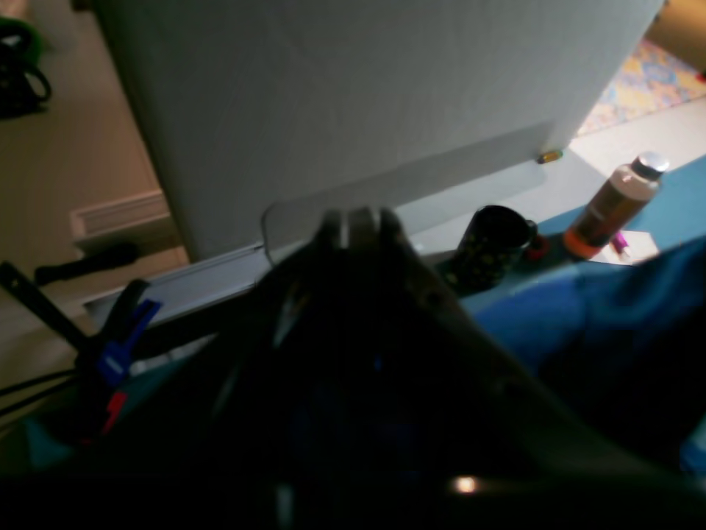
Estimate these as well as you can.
Which is closer to where the photo was taken from, the surface at (104, 91) or the surface at (35, 408)?
A: the surface at (35, 408) B: the surface at (104, 91)
Answer:
A
Tell me how far into the scene the surface at (652, 50) sits, measured from the camera.
A: 602 millimeters B: 339 millimeters C: 191 millimeters D: 1068 millimeters
Answer:
D
Estimate the camera's range to the surface at (199, 111).
A: 362 millimeters B: 715 millimeters
Answer:
A
Straight-line distance, the surface at (35, 408) to the surface at (501, 171)?
A: 529 millimeters B: 364 millimeters C: 768 millimeters D: 1114 millimeters
Answer:
C
Am I right that the surface at (501, 171) is closer to the camera than the surface at (81, 293), or not?
A: No B: Yes
Answer:
A
